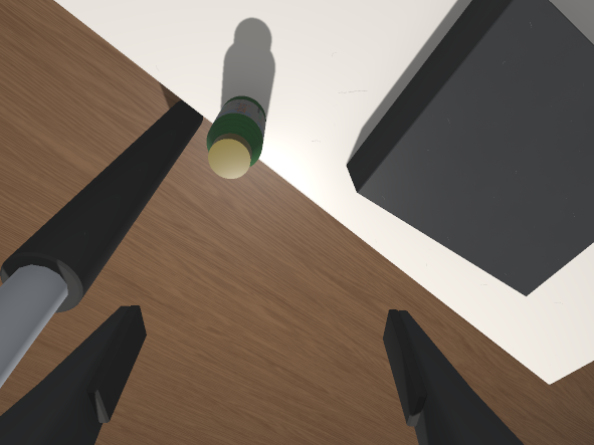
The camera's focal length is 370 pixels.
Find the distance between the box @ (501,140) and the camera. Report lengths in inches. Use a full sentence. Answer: The picture puts the box @ (501,140) at a depth of 12.0 inches.
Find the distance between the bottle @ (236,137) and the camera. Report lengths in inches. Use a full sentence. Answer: The picture puts the bottle @ (236,137) at a depth of 10.3 inches.
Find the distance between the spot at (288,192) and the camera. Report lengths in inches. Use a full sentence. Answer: The picture puts the spot at (288,192) at a depth of 47.9 inches.
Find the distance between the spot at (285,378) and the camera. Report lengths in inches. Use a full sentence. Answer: The picture puts the spot at (285,378) at a depth of 66.4 inches.
